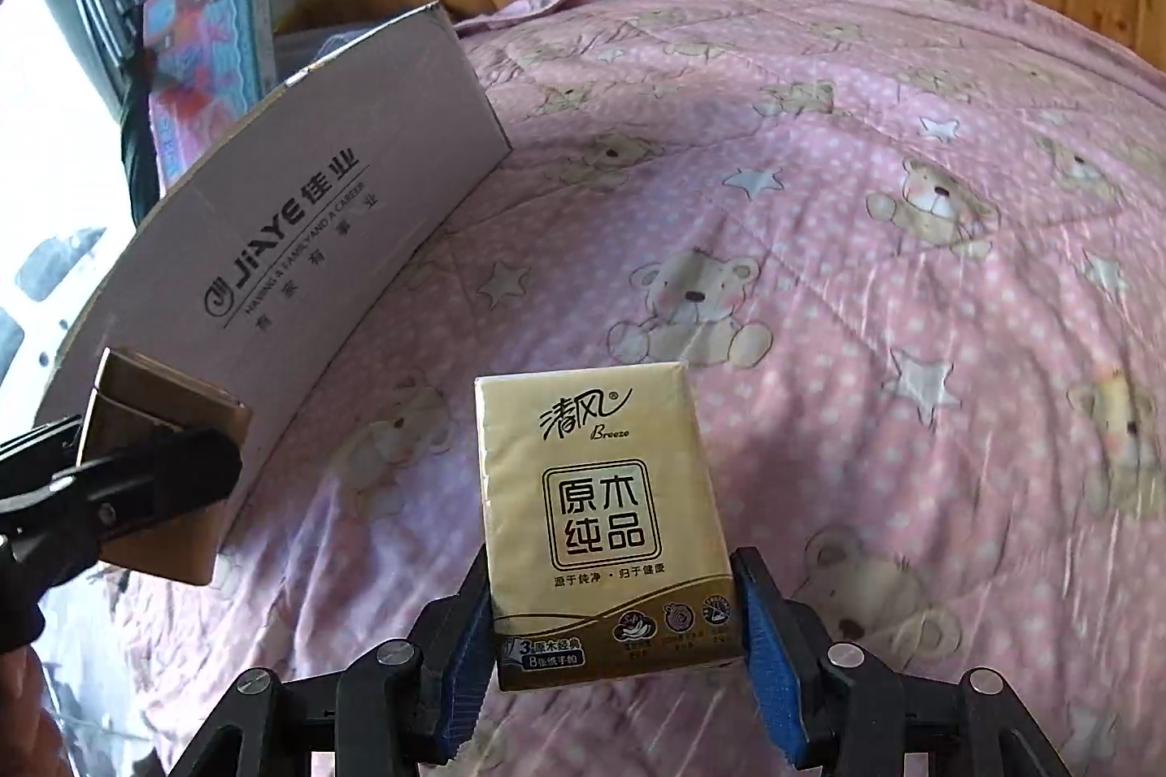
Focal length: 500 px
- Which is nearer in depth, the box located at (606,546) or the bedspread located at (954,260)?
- Pretty sure it's the box.
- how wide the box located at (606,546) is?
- About 4.9 centimetres, judging by the image.
